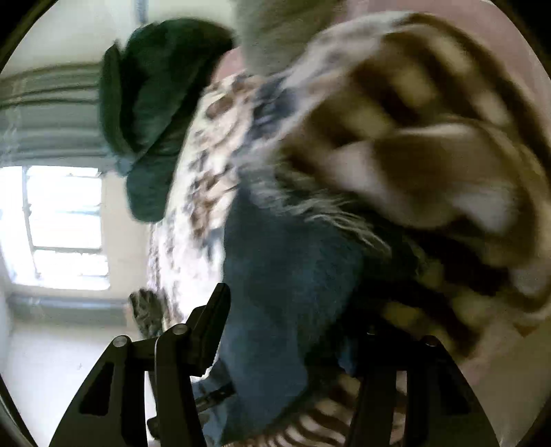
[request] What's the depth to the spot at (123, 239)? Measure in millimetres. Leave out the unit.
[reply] 1732
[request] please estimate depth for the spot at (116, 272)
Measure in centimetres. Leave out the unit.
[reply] 185.3
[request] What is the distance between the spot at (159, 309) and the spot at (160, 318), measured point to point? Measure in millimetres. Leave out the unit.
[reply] 39
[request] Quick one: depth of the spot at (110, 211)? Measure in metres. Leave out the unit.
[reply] 1.523
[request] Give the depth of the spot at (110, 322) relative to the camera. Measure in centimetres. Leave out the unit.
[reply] 192.7
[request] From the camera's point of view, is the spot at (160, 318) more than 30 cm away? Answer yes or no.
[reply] Yes.
